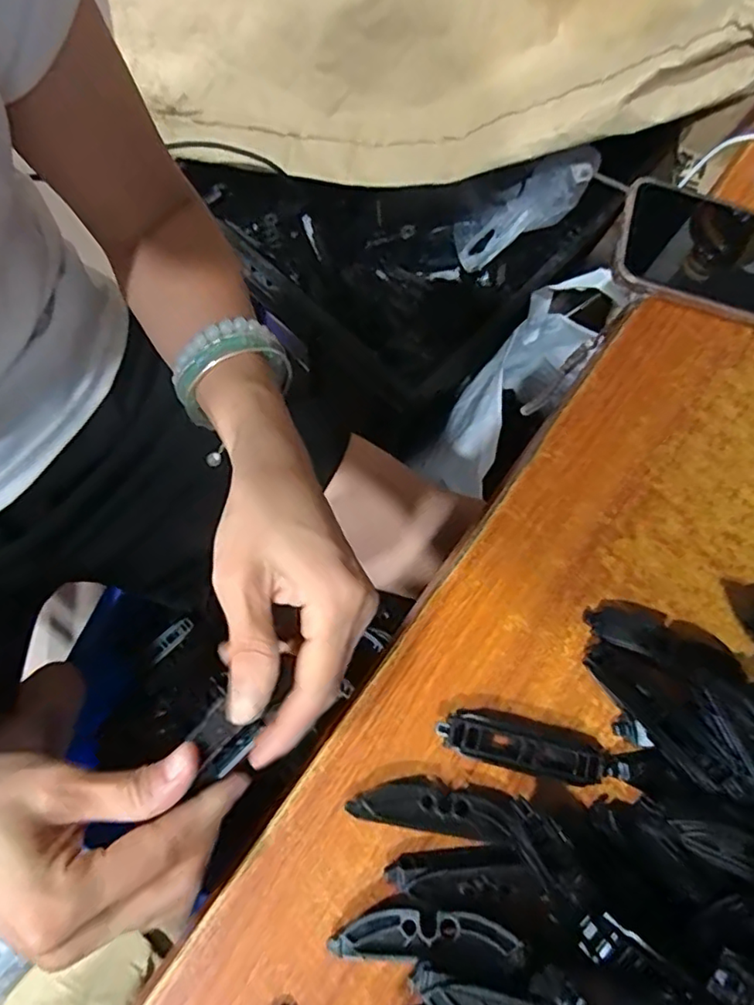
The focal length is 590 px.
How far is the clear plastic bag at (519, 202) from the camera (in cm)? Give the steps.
Opposite edges: (458, 260), (600, 154)
Real size: about 22.2 cm
Size in pixels = sqrt((600 - 458)^2 + (260 - 154)^2) = 177 px
Distance = focal length * real size / size in pixels = 590 * 22.2 / 177 = 74.0 cm
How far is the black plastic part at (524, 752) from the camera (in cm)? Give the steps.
Opposite edges: (439, 723), (608, 768)
Real size: about 8.3 cm
Size in pixels = sqrt((608 - 439)^2 + (768 - 723)^2) = 175 px
Distance = focal length * real size / size in pixels = 590 * 8.3 / 175 = 28.0 cm
